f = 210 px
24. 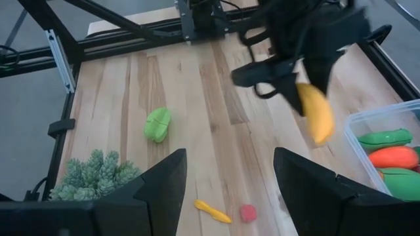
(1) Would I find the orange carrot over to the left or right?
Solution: right
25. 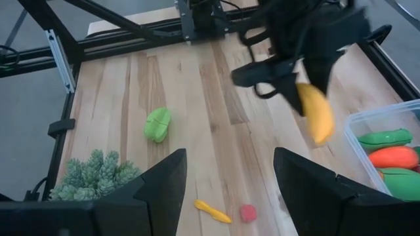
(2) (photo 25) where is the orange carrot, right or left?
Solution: right
